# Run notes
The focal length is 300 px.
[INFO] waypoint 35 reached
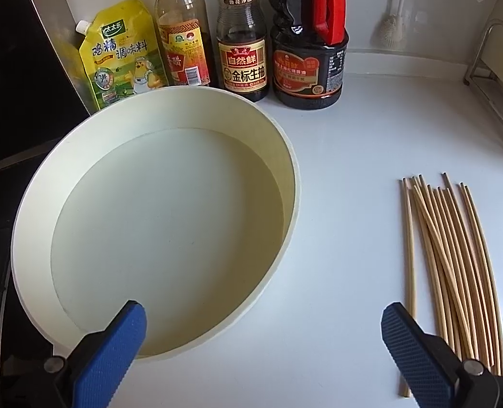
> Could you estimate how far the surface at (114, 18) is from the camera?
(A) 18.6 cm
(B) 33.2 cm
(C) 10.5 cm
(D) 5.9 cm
B
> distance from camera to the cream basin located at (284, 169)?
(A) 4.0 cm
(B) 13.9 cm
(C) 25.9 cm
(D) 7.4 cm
C
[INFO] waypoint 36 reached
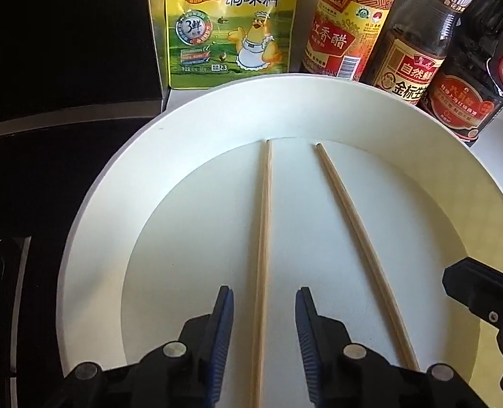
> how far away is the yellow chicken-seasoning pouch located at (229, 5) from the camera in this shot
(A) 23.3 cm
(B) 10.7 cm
A
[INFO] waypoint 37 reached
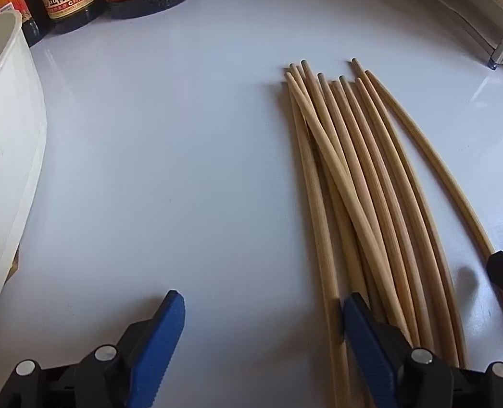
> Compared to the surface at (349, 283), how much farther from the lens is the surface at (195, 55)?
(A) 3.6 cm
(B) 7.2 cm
B
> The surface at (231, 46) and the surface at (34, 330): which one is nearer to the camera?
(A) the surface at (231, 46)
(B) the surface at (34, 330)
B
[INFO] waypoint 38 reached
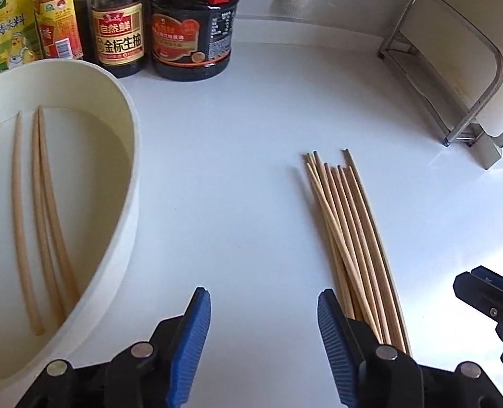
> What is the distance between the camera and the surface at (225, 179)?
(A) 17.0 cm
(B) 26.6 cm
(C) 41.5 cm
B
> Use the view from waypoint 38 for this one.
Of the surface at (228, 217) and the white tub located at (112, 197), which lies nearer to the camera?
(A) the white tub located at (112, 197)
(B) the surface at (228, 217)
A
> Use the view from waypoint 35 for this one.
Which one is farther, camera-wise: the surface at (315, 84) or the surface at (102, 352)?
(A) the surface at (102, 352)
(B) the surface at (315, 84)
B
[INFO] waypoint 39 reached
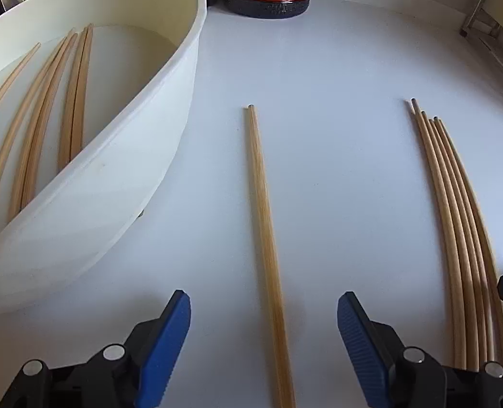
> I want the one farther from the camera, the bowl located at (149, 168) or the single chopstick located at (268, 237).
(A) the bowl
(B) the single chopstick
B
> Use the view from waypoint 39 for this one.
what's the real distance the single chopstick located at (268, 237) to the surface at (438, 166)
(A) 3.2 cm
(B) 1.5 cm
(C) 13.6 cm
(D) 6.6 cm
C
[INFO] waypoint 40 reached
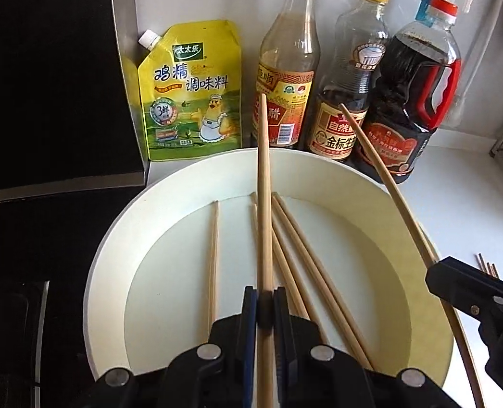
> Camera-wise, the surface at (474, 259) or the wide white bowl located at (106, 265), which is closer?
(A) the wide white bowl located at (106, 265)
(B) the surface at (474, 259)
A
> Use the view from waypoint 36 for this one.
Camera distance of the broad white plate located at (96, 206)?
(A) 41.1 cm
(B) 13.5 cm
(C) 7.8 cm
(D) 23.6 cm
B
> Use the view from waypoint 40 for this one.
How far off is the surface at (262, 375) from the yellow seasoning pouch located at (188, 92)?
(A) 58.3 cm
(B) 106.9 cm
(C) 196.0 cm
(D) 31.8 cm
D
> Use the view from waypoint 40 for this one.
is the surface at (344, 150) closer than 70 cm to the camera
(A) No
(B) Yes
B
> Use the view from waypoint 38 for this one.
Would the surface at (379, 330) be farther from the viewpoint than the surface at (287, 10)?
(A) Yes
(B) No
B
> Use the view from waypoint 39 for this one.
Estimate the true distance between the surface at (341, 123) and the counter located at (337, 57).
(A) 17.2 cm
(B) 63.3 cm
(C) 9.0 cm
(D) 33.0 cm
C
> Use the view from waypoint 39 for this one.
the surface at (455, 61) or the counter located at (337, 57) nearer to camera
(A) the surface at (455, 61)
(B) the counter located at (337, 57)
B
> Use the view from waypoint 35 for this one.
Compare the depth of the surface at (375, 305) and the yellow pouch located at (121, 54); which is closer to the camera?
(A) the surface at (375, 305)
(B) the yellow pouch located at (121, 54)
A
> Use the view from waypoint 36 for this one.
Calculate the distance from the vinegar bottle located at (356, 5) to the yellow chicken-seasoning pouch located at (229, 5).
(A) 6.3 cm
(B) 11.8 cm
B
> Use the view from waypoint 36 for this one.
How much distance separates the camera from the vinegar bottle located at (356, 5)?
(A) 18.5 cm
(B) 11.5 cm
A
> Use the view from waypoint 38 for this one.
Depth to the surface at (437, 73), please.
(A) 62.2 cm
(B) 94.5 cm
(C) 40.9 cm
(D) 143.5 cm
C
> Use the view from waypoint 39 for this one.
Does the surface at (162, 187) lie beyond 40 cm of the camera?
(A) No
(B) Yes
A
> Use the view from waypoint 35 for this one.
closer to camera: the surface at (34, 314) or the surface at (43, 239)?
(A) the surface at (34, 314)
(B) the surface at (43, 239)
A
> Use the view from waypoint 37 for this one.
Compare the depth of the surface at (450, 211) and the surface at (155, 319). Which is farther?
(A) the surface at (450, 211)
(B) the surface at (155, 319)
A
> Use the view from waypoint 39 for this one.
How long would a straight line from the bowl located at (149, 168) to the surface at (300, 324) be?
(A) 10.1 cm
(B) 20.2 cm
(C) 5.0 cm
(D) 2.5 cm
A
